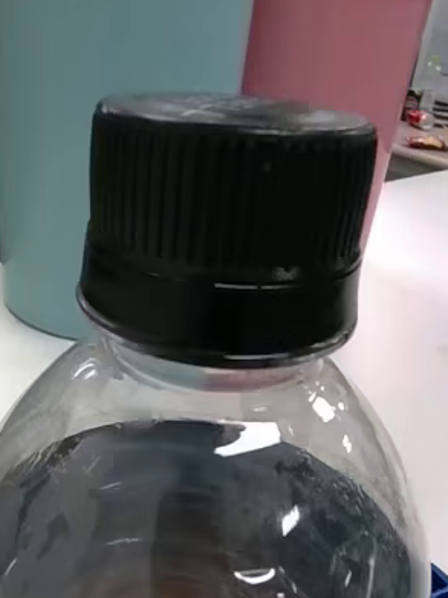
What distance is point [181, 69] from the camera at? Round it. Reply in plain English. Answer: Its depth is about 32 centimeters.
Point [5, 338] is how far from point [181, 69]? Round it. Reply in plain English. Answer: Close to 19 centimeters.
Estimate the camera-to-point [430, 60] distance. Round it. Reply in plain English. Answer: I'd say 624 centimeters.
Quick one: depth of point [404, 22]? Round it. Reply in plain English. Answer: Roughly 41 centimeters from the viewpoint.
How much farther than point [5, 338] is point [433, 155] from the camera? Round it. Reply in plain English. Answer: I'd say 127 centimeters.
